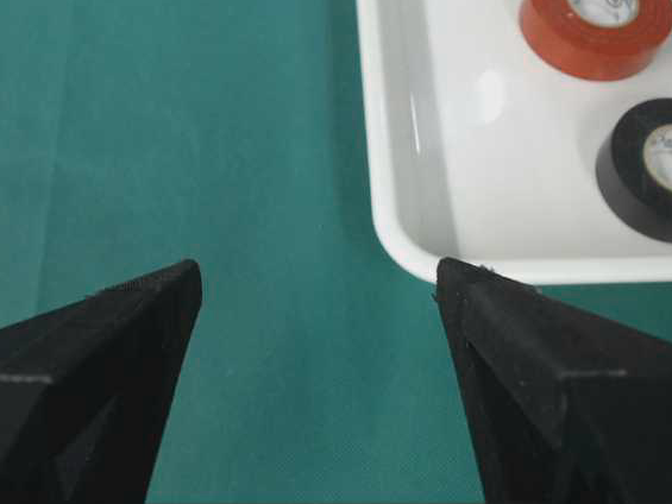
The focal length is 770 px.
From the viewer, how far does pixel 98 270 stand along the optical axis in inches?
12.87

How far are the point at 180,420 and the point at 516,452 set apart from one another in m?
0.20

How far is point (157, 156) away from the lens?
1.160 ft

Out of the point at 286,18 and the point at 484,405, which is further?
the point at 286,18

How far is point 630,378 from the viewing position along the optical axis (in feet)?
0.29

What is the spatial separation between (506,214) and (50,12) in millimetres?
247

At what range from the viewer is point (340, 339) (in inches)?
12.51

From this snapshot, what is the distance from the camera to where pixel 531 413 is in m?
0.10

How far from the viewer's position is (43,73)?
1.220 ft

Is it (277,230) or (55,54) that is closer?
(277,230)

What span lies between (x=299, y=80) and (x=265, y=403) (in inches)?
6.31

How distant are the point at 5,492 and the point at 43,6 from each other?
0.36m

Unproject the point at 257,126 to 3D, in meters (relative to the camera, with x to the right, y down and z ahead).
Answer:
(-0.037, -0.059, 0.363)

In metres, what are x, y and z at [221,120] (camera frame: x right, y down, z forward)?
(-0.054, -0.062, 0.364)

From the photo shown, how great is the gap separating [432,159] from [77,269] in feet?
0.54

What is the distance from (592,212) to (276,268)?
0.14 meters

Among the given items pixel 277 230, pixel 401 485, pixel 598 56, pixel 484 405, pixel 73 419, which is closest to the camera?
pixel 73 419

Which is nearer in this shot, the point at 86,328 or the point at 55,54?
the point at 86,328

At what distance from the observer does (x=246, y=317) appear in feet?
1.05

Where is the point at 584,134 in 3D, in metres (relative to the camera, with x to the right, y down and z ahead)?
(0.119, -0.056, 0.370)

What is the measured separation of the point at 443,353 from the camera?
0.32 meters

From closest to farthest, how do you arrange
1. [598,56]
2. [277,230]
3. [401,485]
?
[401,485]
[277,230]
[598,56]

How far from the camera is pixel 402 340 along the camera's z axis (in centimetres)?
31.8
